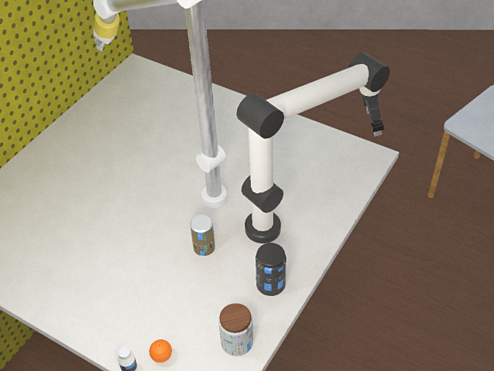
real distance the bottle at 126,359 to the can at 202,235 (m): 0.42
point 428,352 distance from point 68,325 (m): 1.52
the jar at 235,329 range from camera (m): 1.71
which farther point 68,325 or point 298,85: point 298,85
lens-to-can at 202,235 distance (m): 1.95
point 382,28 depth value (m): 4.23
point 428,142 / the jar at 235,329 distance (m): 2.16
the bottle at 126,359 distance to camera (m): 1.72
